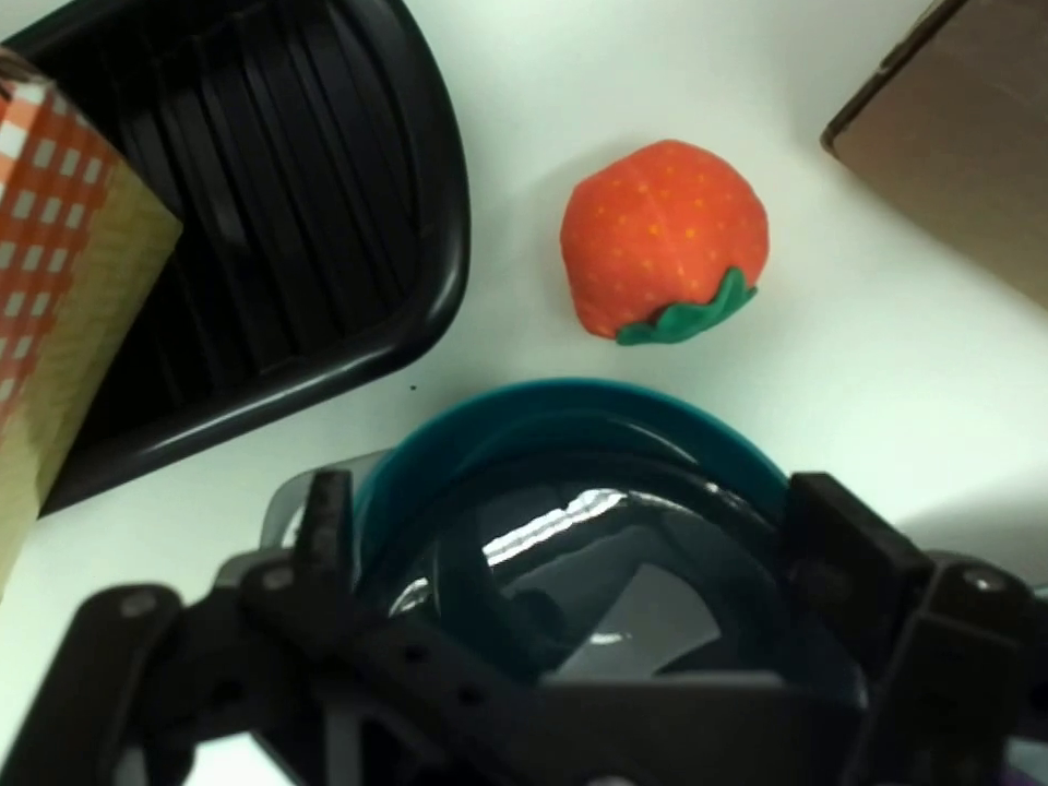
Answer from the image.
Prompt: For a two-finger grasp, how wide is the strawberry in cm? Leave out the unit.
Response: 5.4

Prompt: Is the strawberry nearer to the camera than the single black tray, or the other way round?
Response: strawberry

